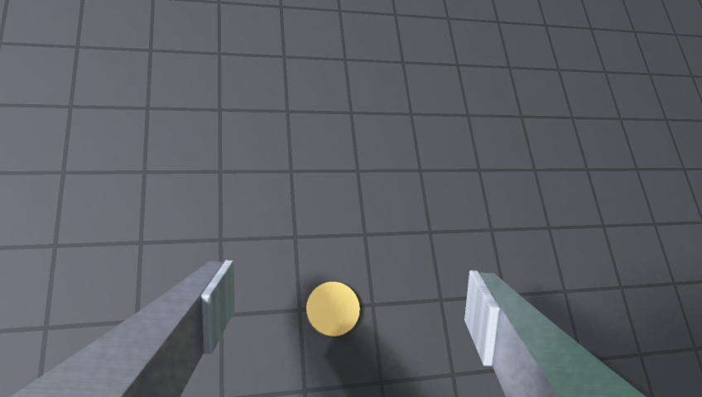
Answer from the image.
Compare the depth of the surface at [562, 31] and the surface at [156, 223]. Which is farther?
The surface at [562, 31].
What's the additional depth of the surface at [318, 128] compared with the surface at [44, 345]?
0.047 meters.
Estimate how far from the lens the coin at pixel [333, 308] is.
0.169 meters.
If you stretched a string from the coin at pixel [333, 308] straight to the surface at [126, 198], how long would it be?
0.081 meters.
Camera-to-surface at [220, 59] range?
0.198 meters.
What's the camera depth reading for the surface at [269, 318]?
0.166 meters.
Give the depth of the surface at [126, 198] relative to the camera.
0.170 meters.
